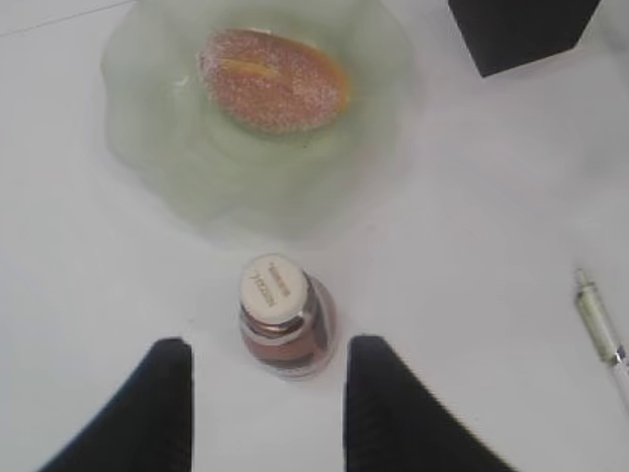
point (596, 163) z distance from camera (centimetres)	53.3
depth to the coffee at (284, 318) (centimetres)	35.1
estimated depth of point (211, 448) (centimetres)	49.1
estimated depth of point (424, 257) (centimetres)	52.0
